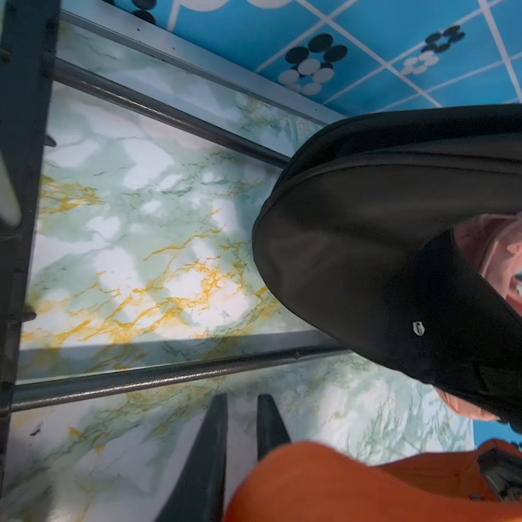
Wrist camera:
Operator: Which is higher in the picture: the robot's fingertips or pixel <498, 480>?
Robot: the robot's fingertips
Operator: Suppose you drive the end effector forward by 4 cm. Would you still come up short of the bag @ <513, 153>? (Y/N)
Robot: Y
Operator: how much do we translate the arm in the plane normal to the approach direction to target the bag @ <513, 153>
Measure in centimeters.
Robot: 11.5 cm right, 6.5 cm up
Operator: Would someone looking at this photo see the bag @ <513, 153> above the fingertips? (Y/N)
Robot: Y
